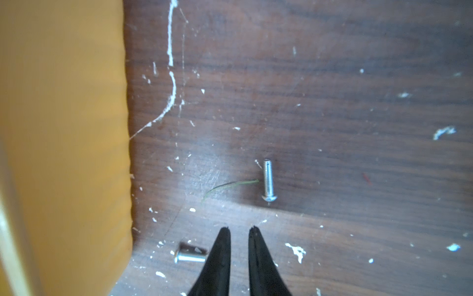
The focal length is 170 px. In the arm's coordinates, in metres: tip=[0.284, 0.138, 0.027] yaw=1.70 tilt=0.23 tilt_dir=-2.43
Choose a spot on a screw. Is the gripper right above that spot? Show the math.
Screw: at (270, 197)
Going straight down, the gripper lands at: (241, 215)
Error right in the image ~ 0.019 m
Error up in the image ~ 0.015 m
Image right, in the arm's axes = (cos(yaw), sin(yaw)) = (cos(1.70), sin(1.70)) = (-0.129, 0.992)
Image up, in the arm's axes = (-sin(yaw), cos(yaw)) = (-0.992, -0.129)
Move = error right * image right + error up * image up = 0.019 * (-0.129, 0.992) + 0.015 * (-0.992, -0.129) = (-0.017, 0.017) m
Goal = tip + move = (0.284, 0.138) + (-0.017, 0.017) = (0.267, 0.155) m
Length of the move = sqrt((-0.017)**2 + 0.017**2) = 0.024 m
Lined up (within 0.02 m)? 0.024 >= 0.02, so no
